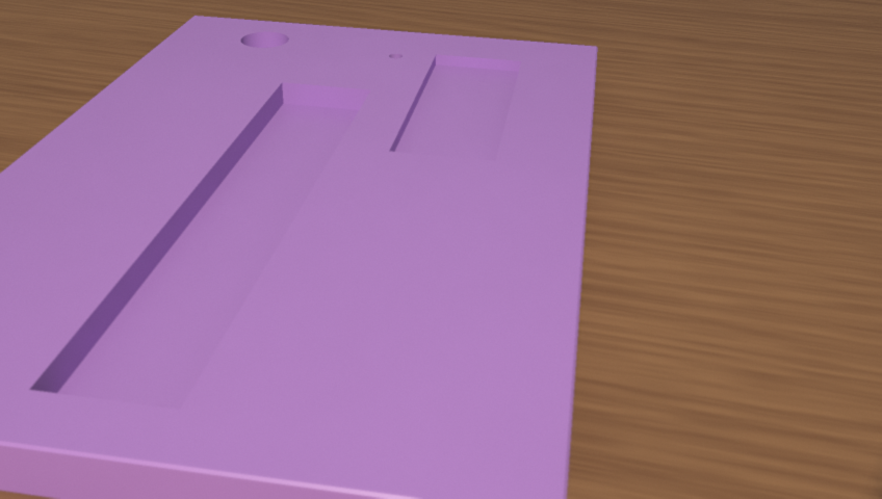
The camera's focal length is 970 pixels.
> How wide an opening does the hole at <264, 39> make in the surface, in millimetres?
16 mm.
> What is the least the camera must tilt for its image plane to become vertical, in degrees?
31°.
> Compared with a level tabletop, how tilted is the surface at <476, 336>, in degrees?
0°.
